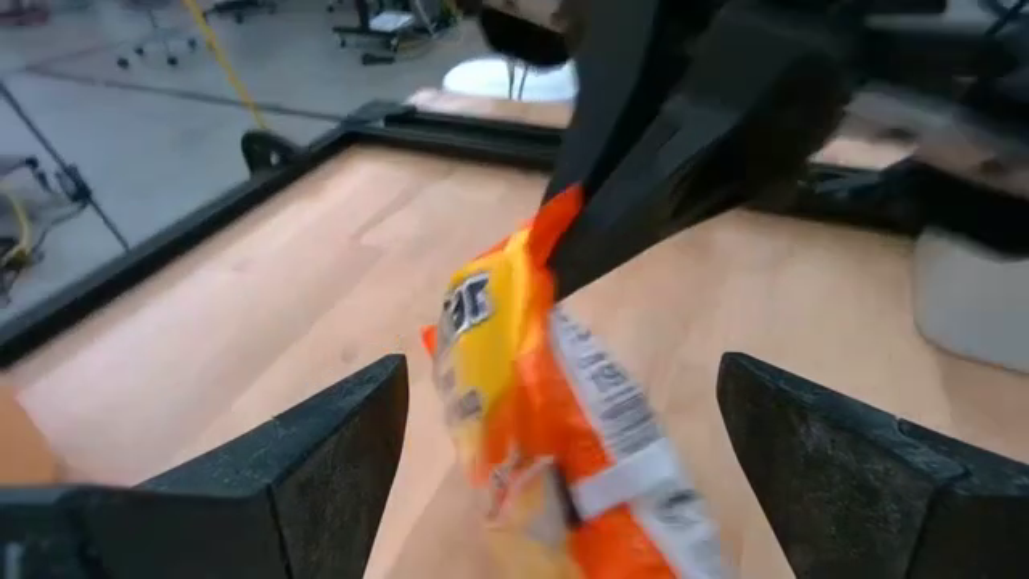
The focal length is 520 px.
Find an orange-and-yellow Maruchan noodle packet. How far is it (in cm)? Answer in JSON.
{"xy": [587, 497], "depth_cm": 9.5}
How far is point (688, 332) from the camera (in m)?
0.332
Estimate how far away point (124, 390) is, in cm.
31.5
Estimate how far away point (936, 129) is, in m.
0.114
